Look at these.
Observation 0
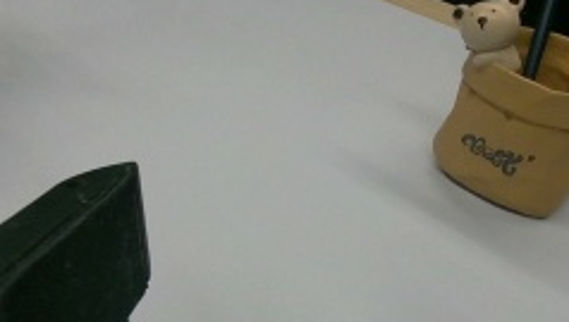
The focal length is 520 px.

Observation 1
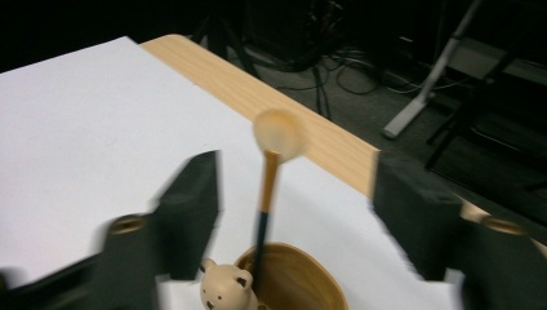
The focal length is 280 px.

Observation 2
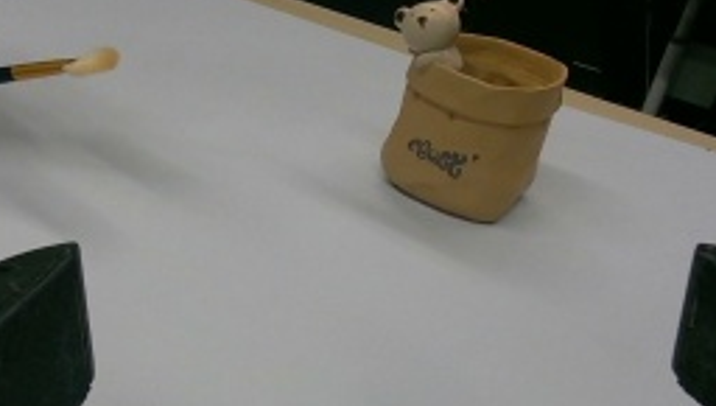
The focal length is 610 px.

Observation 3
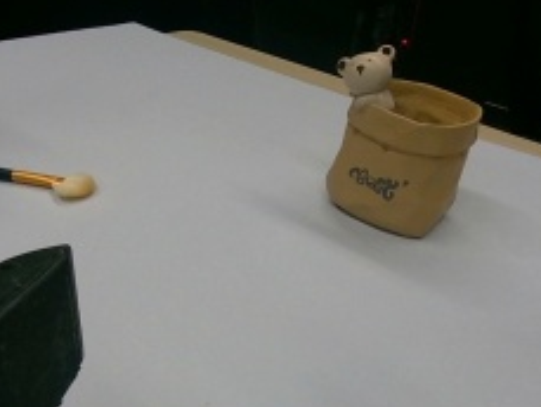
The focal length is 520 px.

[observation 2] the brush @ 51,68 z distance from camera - 11.1 inches
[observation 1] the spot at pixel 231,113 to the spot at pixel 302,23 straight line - 49.0 inches
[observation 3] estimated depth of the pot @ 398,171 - 11.8 inches
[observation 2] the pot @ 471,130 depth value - 11.7 inches
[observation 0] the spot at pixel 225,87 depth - 14.6 inches
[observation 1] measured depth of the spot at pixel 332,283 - 6.8 inches
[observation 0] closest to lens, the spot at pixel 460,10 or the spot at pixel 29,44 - the spot at pixel 460,10
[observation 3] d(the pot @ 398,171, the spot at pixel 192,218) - 5.1 inches
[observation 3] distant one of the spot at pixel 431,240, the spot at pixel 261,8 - the spot at pixel 261,8
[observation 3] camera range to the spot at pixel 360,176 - 12.5 inches
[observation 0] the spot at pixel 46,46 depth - 16.4 inches
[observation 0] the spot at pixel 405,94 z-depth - 14.3 inches
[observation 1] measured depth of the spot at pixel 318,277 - 7.2 inches
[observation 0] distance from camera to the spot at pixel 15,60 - 15.6 inches
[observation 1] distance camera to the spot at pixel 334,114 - 56.7 inches
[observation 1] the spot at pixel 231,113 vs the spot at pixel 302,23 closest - the spot at pixel 231,113
